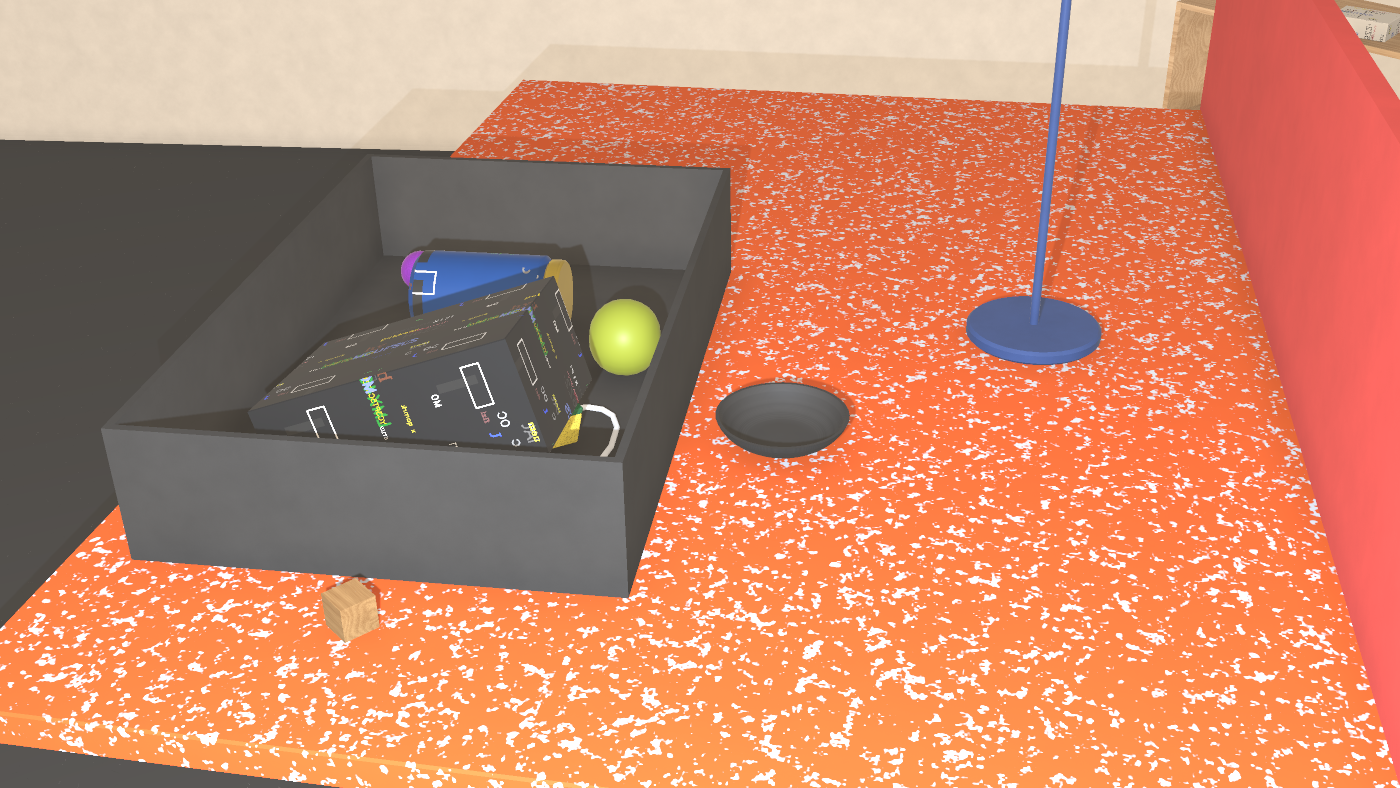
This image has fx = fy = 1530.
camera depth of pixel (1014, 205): 1.8 meters
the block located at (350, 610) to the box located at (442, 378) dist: 0.2 meters
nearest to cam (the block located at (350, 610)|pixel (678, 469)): The block located at (350, 610)
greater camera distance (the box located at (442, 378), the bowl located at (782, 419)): The bowl
